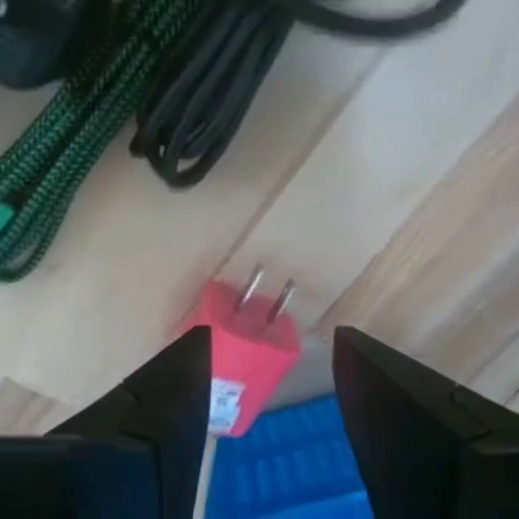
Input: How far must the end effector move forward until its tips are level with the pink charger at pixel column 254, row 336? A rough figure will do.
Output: About 4 centimeters
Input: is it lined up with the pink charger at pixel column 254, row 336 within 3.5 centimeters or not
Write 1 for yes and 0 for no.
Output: 1
